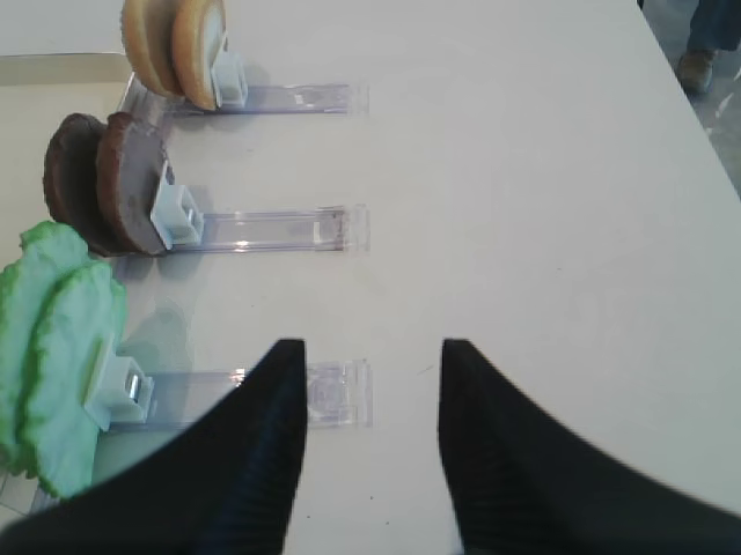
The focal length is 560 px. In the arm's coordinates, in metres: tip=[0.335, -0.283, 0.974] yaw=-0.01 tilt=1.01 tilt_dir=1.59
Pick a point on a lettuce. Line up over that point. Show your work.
Lettuce: pixel (58, 347)
Going straight down, the gripper lands: below the picture
Error right in the picture ≈ -0.143 m
Error up in the picture ≈ 0.075 m
Picture right, in the arm's axes = (cos(yaw), sin(yaw)) = (cos(-0.01), sin(-0.01)) = (1.000, -0.010)
Picture up, in the arm's axes = (-sin(yaw), cos(yaw)) = (0.010, 1.000)
Move = error right × picture right + error up × picture up = -0.143 × (1.000, -0.010) + 0.075 × (0.010, 1.000) = (-0.142, 0.076) m
Target = tip + move = (0.335, -0.283) + (-0.142, 0.076) = (0.193, -0.207) m
Distance to move = √((-0.142)² + 0.076²) = 0.161 m
Lined up before moving (within 0.02 m)? 0.161 ≥ 0.02, so no
